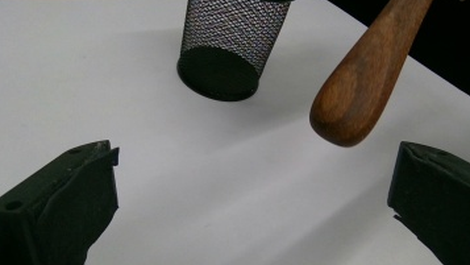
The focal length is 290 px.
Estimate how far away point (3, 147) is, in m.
0.17
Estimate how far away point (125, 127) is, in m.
0.21
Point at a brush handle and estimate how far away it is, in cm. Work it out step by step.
Position in the image: (357, 88)
Opposite edges: (351, 51), (398, 75)
Size in pixels = √((398 - 351)² + (75 - 51)²) = 53 px
Actual size ≈ 2.4 cm
Distance from the camera = focal length · actual size / size in pixels = 290 · 2.4 / 53 = 13.1 cm
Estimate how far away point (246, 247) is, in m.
0.17
